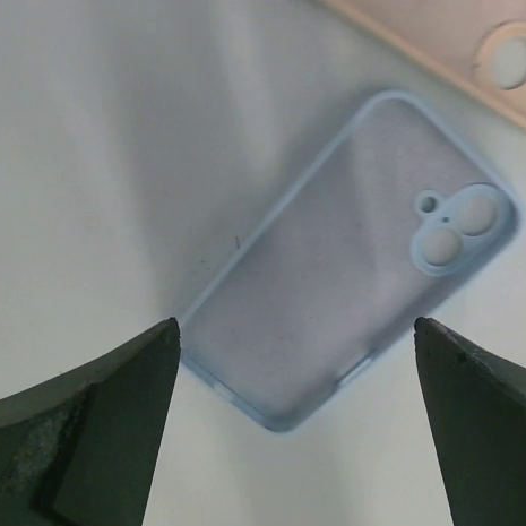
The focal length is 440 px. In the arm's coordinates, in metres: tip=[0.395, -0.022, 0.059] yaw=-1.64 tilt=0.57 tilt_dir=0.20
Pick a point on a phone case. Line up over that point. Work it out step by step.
Phone case: pixel (335, 276)
Spot straight below the gripper: (317, 284)
Offset right in the image ≈ 0.008 m
Offset up in the image ≈ 0.004 m
Image right, in the arm's axes = (cos(yaw), sin(yaw)) = (cos(-1.64), sin(-1.64)) = (-0.069, -0.998)
Image up, in the arm's axes = (-sin(yaw), cos(yaw)) = (0.998, -0.069)
Move = offset right × image right + offset up × image up = 0.008 × (-0.069, -0.998) + 0.004 × (0.998, -0.069) = (0.003, -0.008) m
Target = tip + move = (0.395, -0.022) + (0.003, -0.008) = (0.398, -0.030) m
Distance to move = √(0.003² + (-0.008)²) = 0.009 m
Already lined up (within 0.02 m)? 0.009 < 0.02, so yes
